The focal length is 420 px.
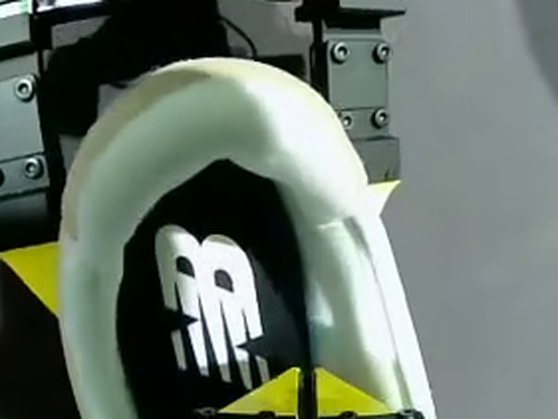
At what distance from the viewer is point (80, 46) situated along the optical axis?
15.7 centimetres

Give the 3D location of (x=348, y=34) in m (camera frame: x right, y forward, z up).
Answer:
(0.019, 0.115, 0.051)

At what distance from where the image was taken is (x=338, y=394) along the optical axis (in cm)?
9.4

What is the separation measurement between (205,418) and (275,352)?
0.045 meters

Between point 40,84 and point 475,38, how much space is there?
222mm

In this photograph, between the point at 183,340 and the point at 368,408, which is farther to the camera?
the point at 183,340

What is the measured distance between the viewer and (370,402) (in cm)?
8.9

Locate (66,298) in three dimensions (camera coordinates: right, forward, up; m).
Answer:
(-0.043, 0.076, -0.017)

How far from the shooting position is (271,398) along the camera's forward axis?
98mm

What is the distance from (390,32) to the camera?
19.6 centimetres

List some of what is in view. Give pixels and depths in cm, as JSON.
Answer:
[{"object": "black foam insole", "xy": [201, 310], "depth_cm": 12.3}]

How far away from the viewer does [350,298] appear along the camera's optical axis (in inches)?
3.46

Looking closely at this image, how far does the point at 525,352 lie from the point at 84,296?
0.232 metres

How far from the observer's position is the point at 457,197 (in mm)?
198

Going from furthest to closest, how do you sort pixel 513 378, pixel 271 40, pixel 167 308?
pixel 513 378, pixel 271 40, pixel 167 308

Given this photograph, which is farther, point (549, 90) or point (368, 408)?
point (549, 90)

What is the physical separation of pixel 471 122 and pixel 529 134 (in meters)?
0.048

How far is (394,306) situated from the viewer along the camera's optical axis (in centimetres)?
8.7
